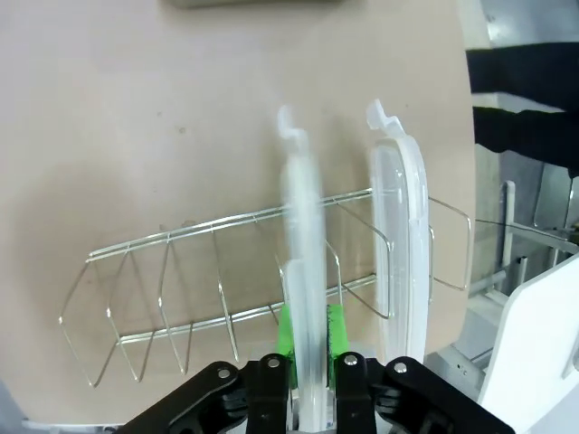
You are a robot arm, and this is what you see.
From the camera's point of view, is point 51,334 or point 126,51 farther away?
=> point 51,334
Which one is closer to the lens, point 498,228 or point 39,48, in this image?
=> point 39,48
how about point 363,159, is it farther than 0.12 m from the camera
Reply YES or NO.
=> YES
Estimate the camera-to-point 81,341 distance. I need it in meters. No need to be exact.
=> 0.27 m
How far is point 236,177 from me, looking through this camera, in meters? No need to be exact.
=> 0.27 m
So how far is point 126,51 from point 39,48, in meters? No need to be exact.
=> 0.09 m
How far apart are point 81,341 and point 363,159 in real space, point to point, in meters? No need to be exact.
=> 0.33 m
